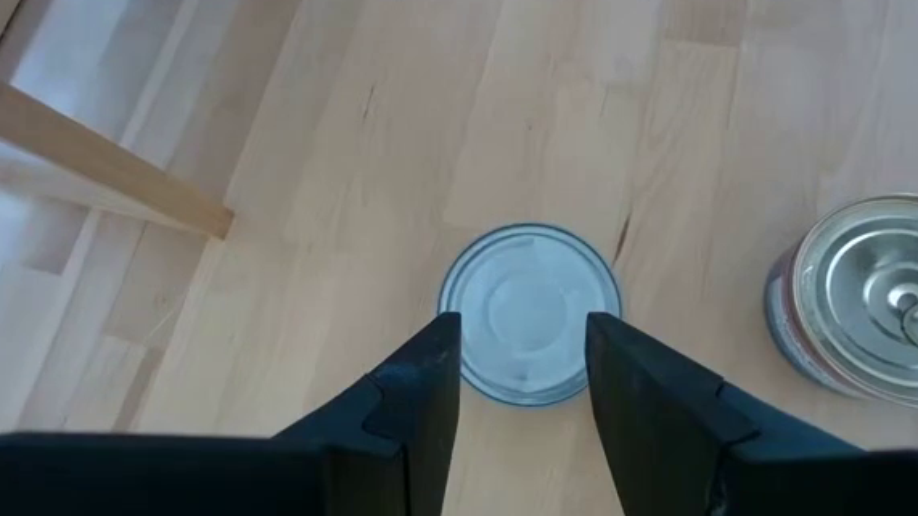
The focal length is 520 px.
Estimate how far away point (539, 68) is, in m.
0.31
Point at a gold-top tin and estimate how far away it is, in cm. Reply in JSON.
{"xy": [881, 296], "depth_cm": 20.7}
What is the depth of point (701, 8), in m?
0.30
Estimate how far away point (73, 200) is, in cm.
33.5
